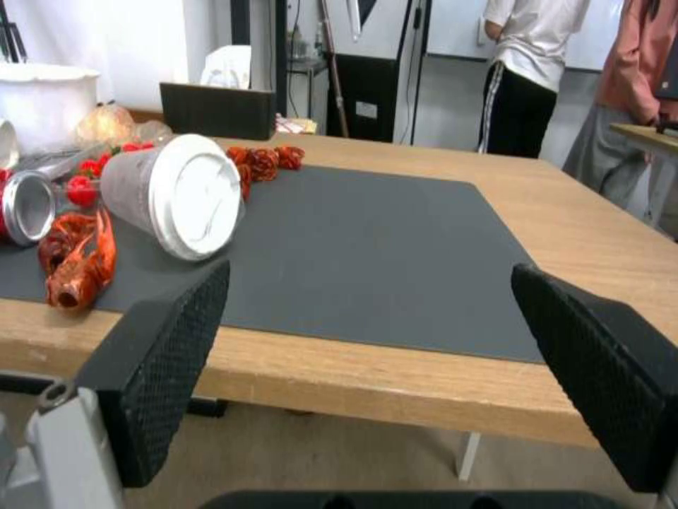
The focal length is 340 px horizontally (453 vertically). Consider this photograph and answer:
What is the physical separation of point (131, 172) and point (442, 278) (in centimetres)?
30.6

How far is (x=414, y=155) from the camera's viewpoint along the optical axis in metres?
0.742

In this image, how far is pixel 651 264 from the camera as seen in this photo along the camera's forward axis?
1.419 ft

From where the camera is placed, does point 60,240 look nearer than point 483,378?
No

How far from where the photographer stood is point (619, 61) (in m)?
1.529

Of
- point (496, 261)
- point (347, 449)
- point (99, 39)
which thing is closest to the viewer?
point (496, 261)

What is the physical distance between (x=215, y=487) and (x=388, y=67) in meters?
2.342

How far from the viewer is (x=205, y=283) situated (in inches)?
4.02

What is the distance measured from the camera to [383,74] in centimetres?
261.7

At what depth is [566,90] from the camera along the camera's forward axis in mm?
2565

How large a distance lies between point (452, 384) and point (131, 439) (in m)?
0.206

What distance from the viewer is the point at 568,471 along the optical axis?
1.100 meters

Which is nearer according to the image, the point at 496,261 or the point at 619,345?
the point at 619,345

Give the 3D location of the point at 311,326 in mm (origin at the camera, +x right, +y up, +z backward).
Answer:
(-23, -42, -266)

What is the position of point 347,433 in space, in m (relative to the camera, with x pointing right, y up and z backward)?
(0.022, -0.451, -1.150)

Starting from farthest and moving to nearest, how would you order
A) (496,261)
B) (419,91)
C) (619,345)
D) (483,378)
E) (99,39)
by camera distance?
(419,91), (99,39), (496,261), (483,378), (619,345)

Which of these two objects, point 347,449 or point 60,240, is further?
point 347,449

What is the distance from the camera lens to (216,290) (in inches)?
4.36

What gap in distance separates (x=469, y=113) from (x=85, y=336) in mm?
2966

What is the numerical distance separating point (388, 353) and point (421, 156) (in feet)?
1.790

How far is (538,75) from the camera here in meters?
1.785

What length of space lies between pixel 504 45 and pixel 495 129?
1.081 ft

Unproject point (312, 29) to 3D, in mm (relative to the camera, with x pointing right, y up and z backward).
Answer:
(-214, 1258, -2555)
